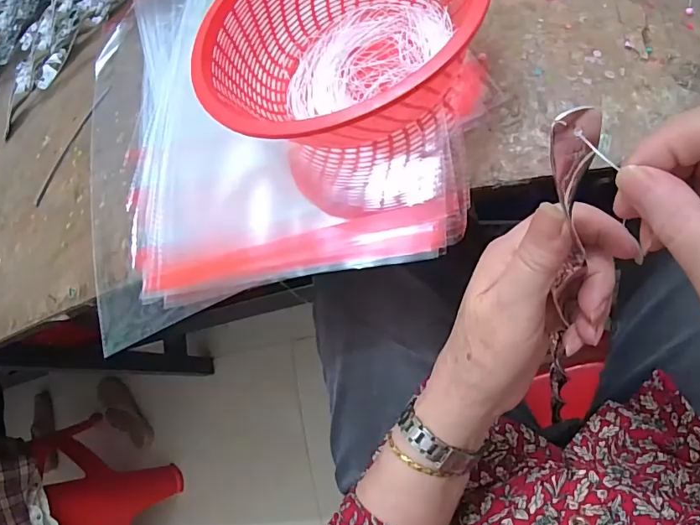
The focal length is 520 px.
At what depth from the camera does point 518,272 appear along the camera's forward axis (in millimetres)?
224

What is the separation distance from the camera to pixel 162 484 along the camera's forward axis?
1.113m

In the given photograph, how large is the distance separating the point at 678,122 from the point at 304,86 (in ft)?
0.876

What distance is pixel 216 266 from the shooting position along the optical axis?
0.349 metres

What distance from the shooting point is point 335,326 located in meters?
0.418

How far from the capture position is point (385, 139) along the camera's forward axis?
0.340 m

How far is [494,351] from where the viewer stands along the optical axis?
0.757 feet

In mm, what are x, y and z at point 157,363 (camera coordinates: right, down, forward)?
(-471, 216, 1165)

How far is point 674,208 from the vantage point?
6.03 inches

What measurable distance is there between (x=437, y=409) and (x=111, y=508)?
1.034 meters

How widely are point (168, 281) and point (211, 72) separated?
0.147 meters

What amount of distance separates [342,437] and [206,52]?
31.5 centimetres

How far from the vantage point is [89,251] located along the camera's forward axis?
423mm

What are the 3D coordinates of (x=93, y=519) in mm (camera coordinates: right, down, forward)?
(-603, 505, 934)

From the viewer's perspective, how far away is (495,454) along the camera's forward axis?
352 mm

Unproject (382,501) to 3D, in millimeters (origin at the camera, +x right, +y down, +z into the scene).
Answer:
(14, 134, 269)
